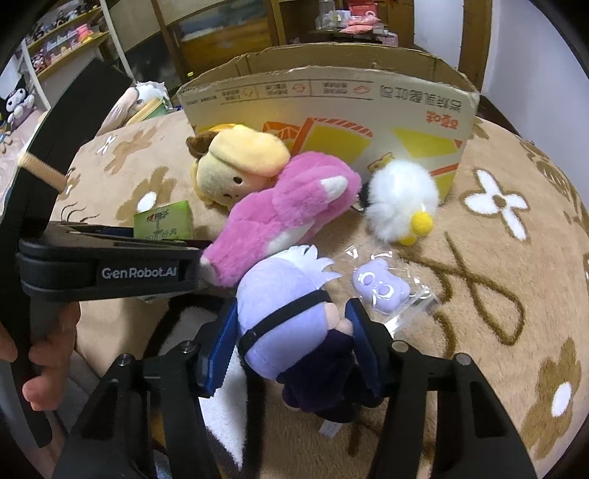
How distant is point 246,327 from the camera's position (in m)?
0.099

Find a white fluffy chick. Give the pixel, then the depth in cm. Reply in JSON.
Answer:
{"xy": [401, 199], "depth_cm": 13.3}

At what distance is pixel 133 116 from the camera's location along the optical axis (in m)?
0.616

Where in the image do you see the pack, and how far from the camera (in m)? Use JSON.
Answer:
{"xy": [164, 221], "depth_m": 0.157}

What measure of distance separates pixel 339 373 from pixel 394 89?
16.0 cm

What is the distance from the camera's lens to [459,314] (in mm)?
123

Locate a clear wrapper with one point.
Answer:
(383, 291)

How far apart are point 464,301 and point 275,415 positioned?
0.151 metres

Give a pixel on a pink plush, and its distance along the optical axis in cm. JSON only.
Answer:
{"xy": [291, 206], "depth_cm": 12.4}

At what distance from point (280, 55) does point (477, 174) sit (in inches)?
10.75

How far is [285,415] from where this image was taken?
113 mm

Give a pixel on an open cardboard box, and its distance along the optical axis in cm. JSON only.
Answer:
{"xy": [331, 111], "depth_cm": 13.6}

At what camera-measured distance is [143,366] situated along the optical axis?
6.4cm

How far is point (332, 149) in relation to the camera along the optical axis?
0.165 m

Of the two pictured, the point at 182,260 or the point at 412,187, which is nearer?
the point at 182,260

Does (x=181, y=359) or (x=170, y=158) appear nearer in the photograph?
(x=181, y=359)

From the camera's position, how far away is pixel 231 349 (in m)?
0.092

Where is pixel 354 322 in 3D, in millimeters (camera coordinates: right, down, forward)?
(29, 37, 100)

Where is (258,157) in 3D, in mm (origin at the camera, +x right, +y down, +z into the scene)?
(-23, -59, 144)

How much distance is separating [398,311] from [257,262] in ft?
0.310

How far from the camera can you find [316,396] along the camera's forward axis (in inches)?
3.29
